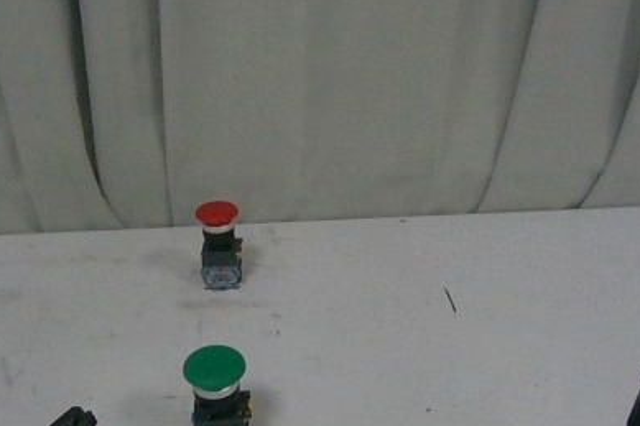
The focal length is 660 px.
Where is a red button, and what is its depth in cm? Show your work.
Position in the image: (221, 213)
Opposite edges: (196, 213), (237, 213)
Size in pixels = 237 - 196 = 41 px
True size ≈ 3.6 cm
Depth = focal length · true size / size in pixels = 660 · 3.6 / 41 = 58.0 cm
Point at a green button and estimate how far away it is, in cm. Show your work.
Position in the image: (213, 369)
Opposite edges: (183, 368), (244, 368)
Size in pixels = 244 - 183 = 61 px
True size ≈ 3.7 cm
Depth = focal length · true size / size in pixels = 660 · 3.7 / 61 = 40.0 cm
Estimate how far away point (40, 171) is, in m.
0.659
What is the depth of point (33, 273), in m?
0.644
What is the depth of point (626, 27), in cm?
60.3
